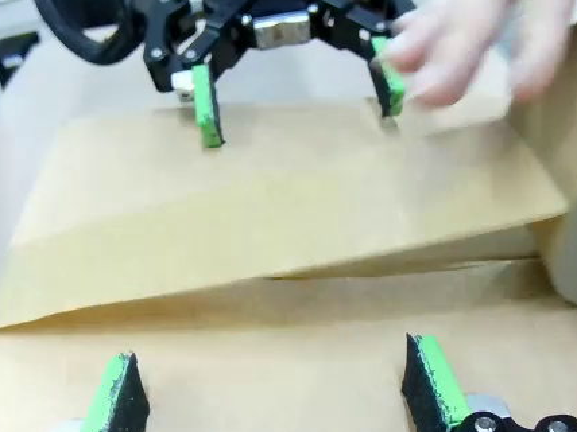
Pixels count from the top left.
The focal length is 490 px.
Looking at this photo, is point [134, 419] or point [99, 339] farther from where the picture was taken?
point [99, 339]
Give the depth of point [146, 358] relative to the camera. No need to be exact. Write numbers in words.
one hundred fifty-seven millimetres
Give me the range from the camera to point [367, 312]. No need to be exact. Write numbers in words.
one hundred seventy-three millimetres
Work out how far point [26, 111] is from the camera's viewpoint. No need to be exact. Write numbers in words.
four hundred sixty-three millimetres
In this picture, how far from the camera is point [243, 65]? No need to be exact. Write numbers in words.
five hundred seventeen millimetres
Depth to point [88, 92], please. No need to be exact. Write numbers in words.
four hundred eighty-four millimetres
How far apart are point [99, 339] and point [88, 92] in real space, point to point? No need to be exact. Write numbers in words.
three hundred ninety-six millimetres
